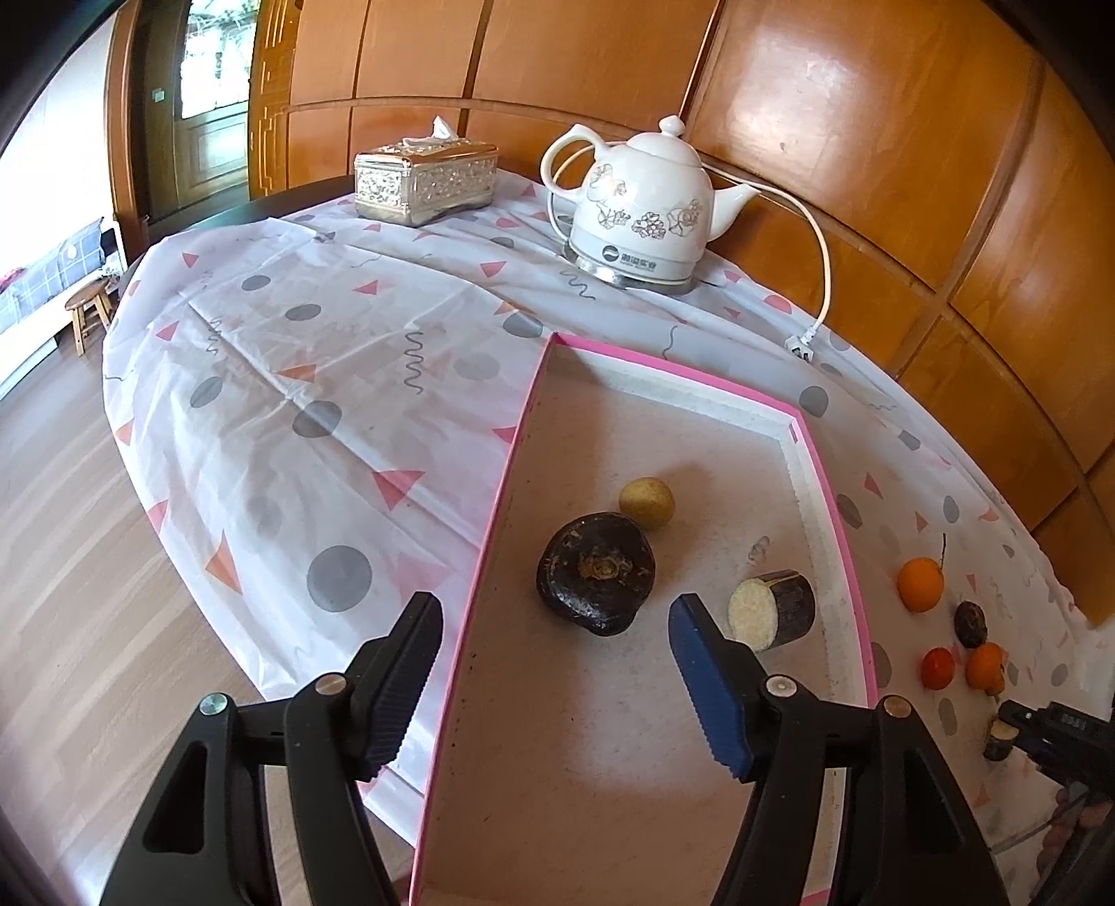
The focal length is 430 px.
Between the silver tissue box near (416, 180) and the dark wrinkled fruit near (598, 564), the bigger one in real life is the silver tissue box.
Carrying the silver tissue box near (416, 180) to the small yellow fruit near (644, 498) means a horizontal move to the right in the frame.
the small yellow fruit near (644, 498) is the destination; in depth from the camera, the silver tissue box near (416, 180) goes closer
The dark wrinkled fruit near (598, 564), compared to the silver tissue box near (416, 180), appears on the right side in the image.
